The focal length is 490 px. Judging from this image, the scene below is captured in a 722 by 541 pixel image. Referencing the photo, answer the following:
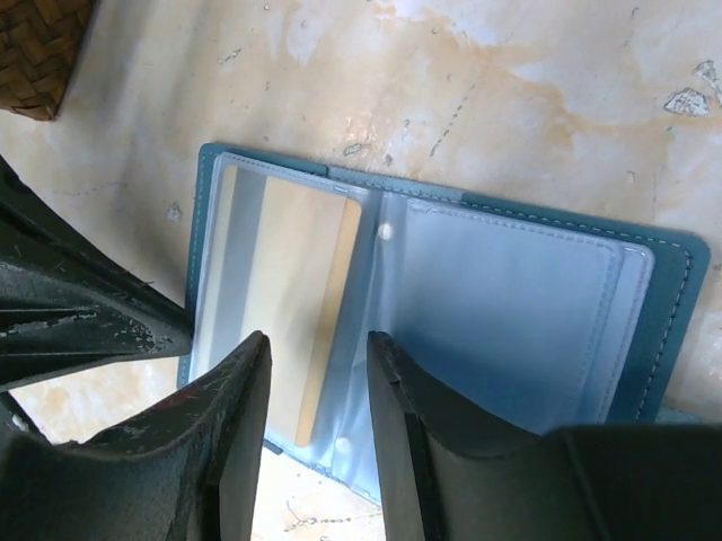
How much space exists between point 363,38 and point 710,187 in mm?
99

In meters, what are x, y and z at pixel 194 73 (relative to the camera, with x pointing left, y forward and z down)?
(0.063, 0.181, -0.075)

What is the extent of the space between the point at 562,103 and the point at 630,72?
0.015 m

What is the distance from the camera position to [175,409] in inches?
3.35

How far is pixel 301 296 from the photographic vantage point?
15.9 cm

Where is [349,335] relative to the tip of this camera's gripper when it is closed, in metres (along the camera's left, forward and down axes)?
(-0.008, 0.007, -0.001)

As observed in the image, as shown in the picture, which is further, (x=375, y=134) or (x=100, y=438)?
(x=375, y=134)

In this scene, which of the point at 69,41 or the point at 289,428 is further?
the point at 69,41

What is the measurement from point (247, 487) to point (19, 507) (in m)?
0.077

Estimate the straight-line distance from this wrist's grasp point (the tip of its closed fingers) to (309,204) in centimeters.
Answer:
4.3

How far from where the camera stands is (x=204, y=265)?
0.177 metres

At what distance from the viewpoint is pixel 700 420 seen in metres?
0.117

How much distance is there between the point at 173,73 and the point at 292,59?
57 mm

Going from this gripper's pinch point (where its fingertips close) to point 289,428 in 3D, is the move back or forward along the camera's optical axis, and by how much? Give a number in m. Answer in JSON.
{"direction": "forward", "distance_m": 0.019}

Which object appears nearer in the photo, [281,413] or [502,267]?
[502,267]

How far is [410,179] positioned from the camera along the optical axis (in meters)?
0.145

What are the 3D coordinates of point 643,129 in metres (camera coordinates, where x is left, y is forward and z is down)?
(-0.066, 0.117, -0.033)

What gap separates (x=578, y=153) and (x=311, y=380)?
4.05 inches

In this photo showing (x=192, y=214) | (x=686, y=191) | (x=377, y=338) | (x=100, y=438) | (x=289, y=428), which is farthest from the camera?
(x=192, y=214)

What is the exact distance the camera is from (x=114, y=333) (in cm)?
17.1

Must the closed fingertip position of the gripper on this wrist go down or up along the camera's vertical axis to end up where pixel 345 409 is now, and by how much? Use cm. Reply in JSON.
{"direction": "down", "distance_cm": 2.5}

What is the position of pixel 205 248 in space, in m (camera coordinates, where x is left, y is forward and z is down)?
(0.057, 0.176, -0.008)

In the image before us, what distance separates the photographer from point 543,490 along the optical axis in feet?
0.134

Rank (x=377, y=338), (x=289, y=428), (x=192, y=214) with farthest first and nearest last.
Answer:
(x=192, y=214) > (x=289, y=428) > (x=377, y=338)

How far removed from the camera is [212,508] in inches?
2.77

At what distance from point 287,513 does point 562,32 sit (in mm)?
179

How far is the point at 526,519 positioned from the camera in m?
0.044
